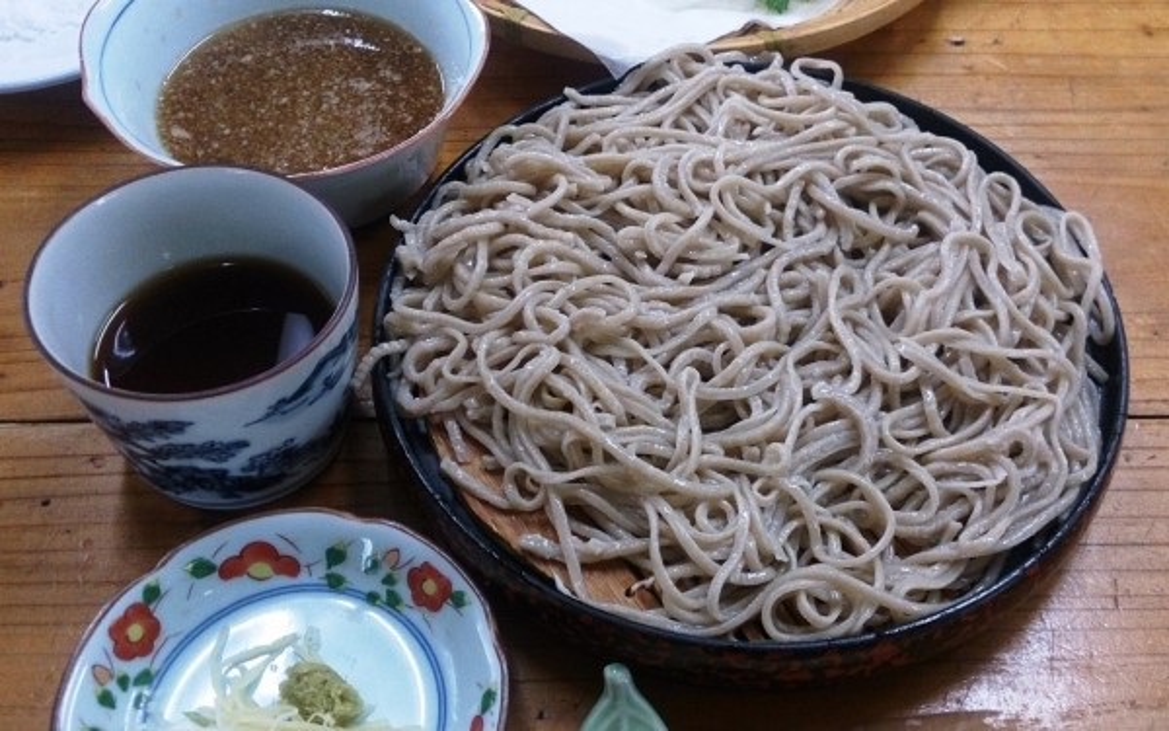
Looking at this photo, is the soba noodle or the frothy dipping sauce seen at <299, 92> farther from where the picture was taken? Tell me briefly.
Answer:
Looks like the frothy dipping sauce.
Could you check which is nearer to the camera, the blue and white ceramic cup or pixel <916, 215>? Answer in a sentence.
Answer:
The blue and white ceramic cup sits closer.
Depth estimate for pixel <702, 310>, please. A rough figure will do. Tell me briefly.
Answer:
Depth: 47 cm.
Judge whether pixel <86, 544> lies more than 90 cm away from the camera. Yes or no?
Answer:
No
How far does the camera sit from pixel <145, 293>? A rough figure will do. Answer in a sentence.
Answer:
It's about 47 cm away.
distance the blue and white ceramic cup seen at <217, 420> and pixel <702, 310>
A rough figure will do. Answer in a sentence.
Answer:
I get 13 cm.
